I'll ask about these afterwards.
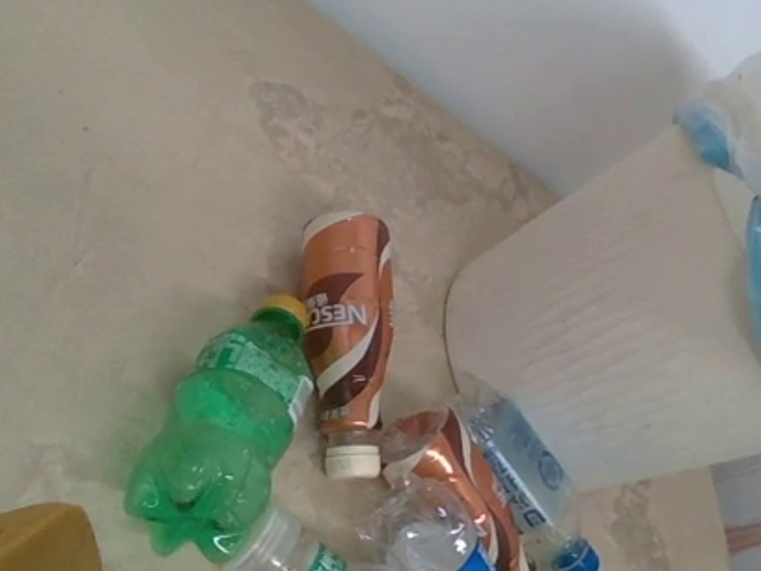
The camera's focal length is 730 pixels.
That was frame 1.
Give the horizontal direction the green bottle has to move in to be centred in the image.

Right.

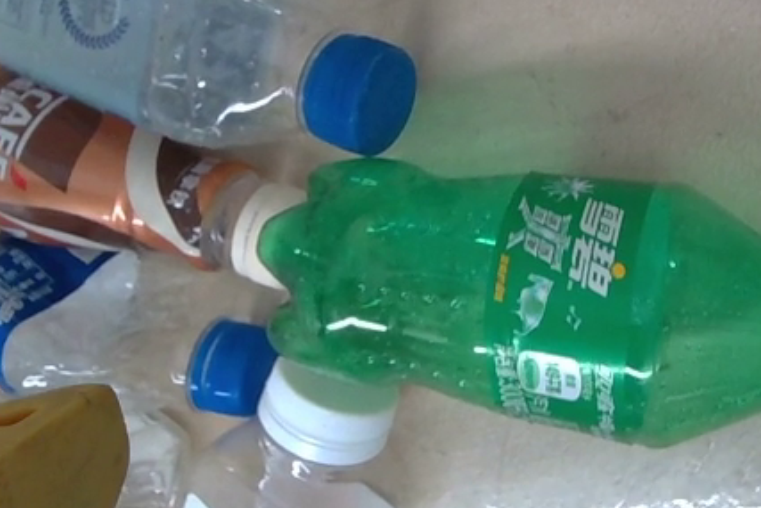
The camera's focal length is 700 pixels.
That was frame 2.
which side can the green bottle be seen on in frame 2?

Right.

